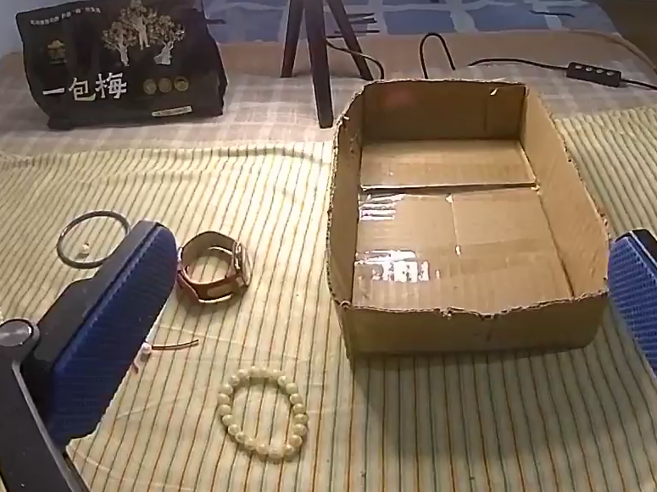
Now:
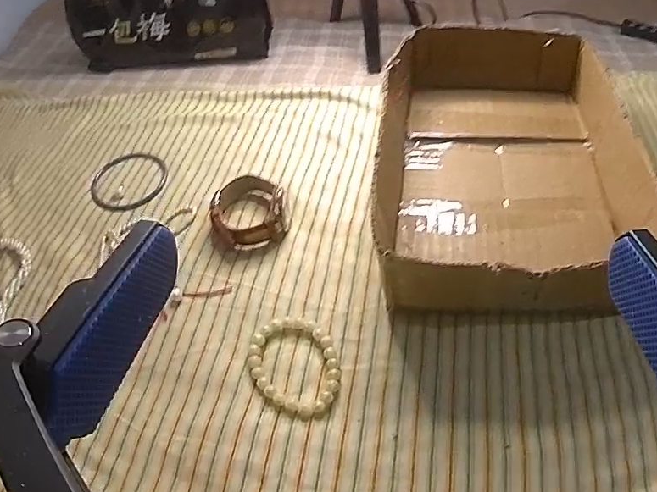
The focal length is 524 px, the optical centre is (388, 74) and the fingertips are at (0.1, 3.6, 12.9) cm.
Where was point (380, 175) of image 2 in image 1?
[335, 228]
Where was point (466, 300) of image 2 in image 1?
[423, 343]
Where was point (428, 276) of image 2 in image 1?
[385, 323]
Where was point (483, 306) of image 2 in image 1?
[440, 349]
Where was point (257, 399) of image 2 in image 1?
[230, 445]
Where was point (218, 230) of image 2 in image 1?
[182, 285]
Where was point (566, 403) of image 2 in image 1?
[526, 435]
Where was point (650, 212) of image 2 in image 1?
[597, 252]
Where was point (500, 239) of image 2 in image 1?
[454, 284]
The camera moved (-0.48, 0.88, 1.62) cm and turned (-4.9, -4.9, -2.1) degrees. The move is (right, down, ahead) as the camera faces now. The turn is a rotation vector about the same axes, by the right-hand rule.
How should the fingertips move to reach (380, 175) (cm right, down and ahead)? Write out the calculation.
Same point in image 1: (335, 228)
Lens distortion: small
With the camera's turn undone = (335, 228) rotated by (4.9, 4.9, 2.1) degrees = (376, 179)
Shift in x = 376 - 380 = -4 px, too small to triangulate
Depth by eye ~ 32.7 cm
Right of the camera = (x - centre x) * depth / focal length = (380 - 388) * 32.7 / 524 = -0.5 cm
Down from the camera = (y - centre y) * depth / focal length = (175 - 74) * 32.7 / 524 = 6.3 cm
Offset = (right, down, depth) - fingertips = (-0.5, 6.3, 32.7) - (0.1, 3.6, 12.9) = (-0.6, 2.7, 19.8) cm
Between the fingers? no
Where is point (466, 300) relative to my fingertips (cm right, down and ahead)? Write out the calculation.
Same point in image 1: (423, 343)
Lens distortion: too large to triangulate
Depth by eye ~ 27.2 cm
Right of the camera ~ 4.4 cm
Down from the camera ~ 12.7 cm
Offset = (right, down, depth) - fingertips = (4.4, 12.7, 27.2) - (0.1, 3.6, 12.9) = (4.3, 9.1, 14.3) cm
Between the fingers? no
